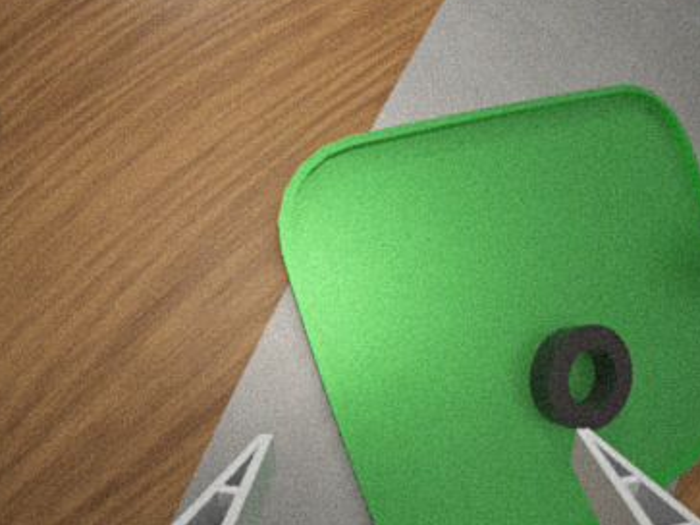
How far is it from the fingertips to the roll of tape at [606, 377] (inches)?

6.7

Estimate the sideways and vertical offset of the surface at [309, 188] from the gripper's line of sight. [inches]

left 1.9, up 2.3

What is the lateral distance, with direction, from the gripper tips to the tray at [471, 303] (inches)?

right 1.2

